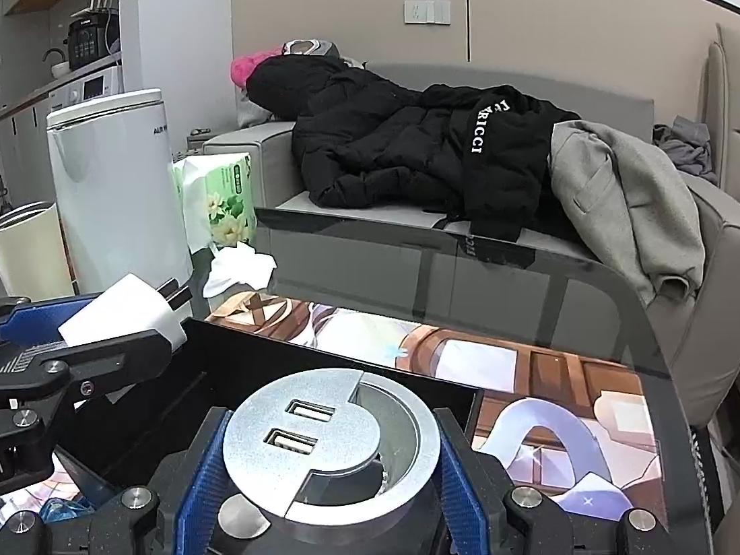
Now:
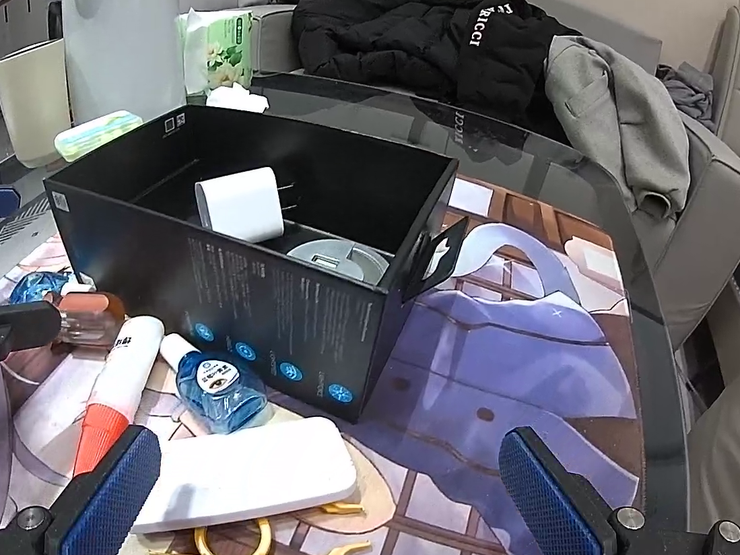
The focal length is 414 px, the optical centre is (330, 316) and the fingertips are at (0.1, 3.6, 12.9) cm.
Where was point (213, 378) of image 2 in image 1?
out of view
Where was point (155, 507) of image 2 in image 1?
out of view
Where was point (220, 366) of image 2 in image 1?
out of view
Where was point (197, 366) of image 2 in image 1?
out of view
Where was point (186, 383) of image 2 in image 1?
out of view
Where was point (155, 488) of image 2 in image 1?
out of view
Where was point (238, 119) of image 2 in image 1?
[243, 343]
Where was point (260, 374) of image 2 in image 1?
out of view
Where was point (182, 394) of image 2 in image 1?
out of view
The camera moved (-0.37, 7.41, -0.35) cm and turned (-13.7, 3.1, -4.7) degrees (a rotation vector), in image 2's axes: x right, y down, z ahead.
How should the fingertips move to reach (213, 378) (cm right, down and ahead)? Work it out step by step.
Match in image 1: out of view, so can't triangulate
Depth by eye: about 15.7 cm
Right of the camera: about -4.6 cm
Down from the camera: about 2.5 cm
From the fingertips = (right, down, depth) - fingertips = (-4.6, 2.5, 15.7) - (0.1, 3.6, 12.9) = (-4.7, -1.1, 2.8) cm
Between the fingers? no
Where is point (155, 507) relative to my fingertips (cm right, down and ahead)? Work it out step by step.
Match in image 1: out of view, so can't triangulate
Depth by eye: about 12.0 cm
Right of the camera: about -5.9 cm
Down from the camera: about 6.4 cm
From the fingertips = (right, down, depth) - fingertips = (-5.9, 6.4, 12.0) - (0.1, 3.6, 12.9) = (-6.0, 2.8, -0.9) cm
Between the fingers? no
